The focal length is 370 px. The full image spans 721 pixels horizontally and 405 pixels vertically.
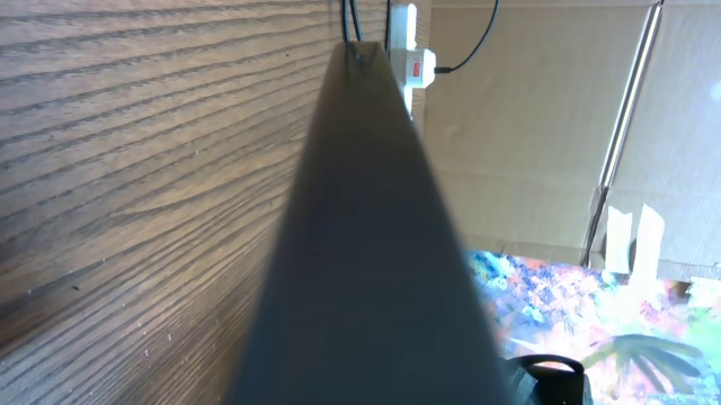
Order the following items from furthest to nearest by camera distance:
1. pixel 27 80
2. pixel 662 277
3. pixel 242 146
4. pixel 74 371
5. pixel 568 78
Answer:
pixel 662 277 → pixel 568 78 → pixel 242 146 → pixel 74 371 → pixel 27 80

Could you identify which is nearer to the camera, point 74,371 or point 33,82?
point 33,82

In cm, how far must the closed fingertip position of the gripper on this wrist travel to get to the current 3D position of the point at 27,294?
10.2

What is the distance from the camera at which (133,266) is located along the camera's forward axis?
0.479ft

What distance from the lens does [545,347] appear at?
1003 mm

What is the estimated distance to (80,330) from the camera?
0.419 ft

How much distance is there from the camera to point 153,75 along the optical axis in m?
0.143

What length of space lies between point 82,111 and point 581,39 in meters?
0.905

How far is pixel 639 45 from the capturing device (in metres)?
0.738

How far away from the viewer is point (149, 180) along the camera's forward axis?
14.8 centimetres

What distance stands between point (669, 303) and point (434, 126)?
2.360 feet

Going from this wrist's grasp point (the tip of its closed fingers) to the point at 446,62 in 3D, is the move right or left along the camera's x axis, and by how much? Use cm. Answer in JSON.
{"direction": "right", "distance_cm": 20.2}

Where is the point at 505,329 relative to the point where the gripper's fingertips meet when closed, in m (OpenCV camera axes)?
(0.405, 0.318, 0.924)

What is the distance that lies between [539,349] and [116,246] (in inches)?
44.12

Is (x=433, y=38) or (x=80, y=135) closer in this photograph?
(x=80, y=135)

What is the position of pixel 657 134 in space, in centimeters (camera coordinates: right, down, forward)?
(63.5, -14.8, 77.6)

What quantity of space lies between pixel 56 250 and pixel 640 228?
1.045m

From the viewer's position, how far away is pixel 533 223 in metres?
0.915

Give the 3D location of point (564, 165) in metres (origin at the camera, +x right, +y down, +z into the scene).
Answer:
(0.476, -0.088, 0.848)

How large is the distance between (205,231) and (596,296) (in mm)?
1033

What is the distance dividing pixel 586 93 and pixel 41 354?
37.06 inches

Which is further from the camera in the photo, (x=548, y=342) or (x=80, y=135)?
(x=548, y=342)

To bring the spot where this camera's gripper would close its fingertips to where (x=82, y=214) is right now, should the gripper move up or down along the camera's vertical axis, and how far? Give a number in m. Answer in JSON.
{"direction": "up", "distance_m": 0.030}

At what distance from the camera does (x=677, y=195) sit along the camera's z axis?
0.801 meters

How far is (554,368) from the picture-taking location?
0.253 meters

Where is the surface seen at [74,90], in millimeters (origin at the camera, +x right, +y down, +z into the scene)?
(-92, -36, 116)

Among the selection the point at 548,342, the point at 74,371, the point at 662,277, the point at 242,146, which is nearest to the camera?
the point at 74,371
